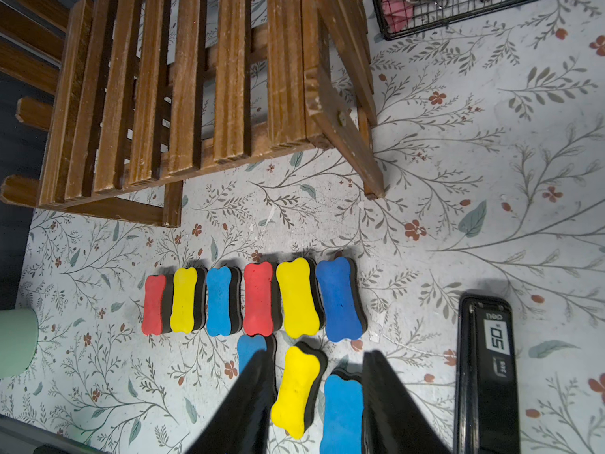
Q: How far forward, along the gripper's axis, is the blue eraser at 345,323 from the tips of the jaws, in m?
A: 0.115 m
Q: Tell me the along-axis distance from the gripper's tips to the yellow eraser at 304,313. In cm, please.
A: 13.3 cm
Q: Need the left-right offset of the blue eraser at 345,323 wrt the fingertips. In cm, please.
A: 2.3 cm right
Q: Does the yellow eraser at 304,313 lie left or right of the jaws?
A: left
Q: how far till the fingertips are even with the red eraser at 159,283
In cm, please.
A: 21.0 cm
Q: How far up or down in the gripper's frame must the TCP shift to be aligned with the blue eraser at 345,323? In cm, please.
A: 10.8 cm down
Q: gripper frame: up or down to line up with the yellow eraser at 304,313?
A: down
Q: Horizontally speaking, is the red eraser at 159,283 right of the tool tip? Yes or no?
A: no
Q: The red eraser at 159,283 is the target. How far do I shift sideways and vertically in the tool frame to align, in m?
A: 0.213 m left; 0.146 m down
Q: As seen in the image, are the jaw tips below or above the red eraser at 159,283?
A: below
